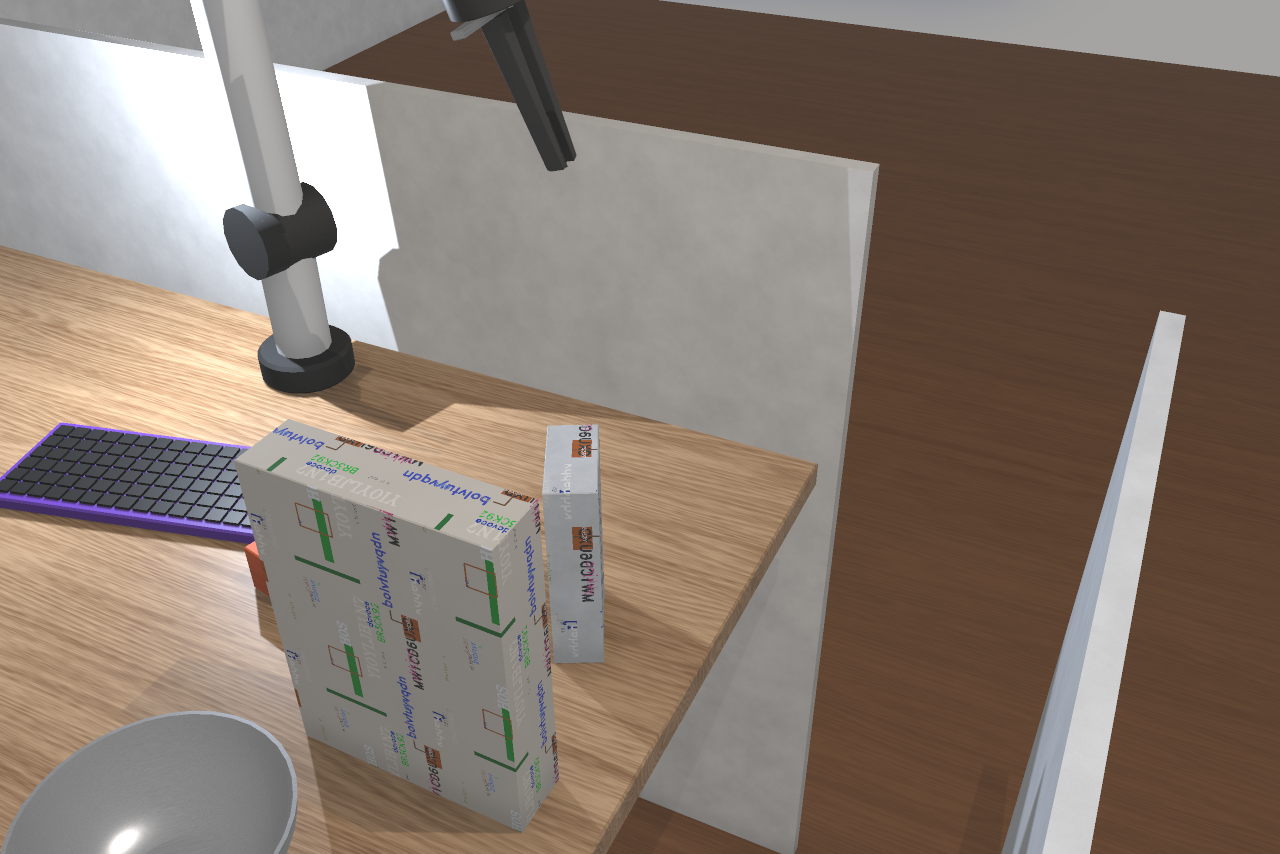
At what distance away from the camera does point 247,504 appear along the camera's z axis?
75.8 centimetres

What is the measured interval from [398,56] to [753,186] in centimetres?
392.1

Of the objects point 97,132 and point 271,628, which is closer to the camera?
point 271,628

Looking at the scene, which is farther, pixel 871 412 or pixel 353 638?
pixel 871 412

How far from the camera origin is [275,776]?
80.6 centimetres

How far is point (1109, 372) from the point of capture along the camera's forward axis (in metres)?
2.68

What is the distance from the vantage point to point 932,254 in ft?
10.42

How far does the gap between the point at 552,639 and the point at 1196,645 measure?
4.737 ft

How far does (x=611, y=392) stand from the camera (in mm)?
1316

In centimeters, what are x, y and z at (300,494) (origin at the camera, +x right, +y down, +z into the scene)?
(-21.5, 4.3, 72.4)

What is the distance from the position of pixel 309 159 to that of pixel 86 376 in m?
0.36

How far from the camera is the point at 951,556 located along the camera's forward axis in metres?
2.16

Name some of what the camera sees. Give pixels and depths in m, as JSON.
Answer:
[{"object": "box", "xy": [409, 615], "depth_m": 0.739}]

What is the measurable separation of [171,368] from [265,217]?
26.8 cm

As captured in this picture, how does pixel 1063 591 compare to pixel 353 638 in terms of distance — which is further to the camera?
pixel 1063 591

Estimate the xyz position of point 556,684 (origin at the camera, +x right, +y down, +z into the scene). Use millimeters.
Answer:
(-68, 210, 935)

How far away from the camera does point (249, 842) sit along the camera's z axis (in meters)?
0.81

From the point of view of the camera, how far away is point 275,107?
1.14 m
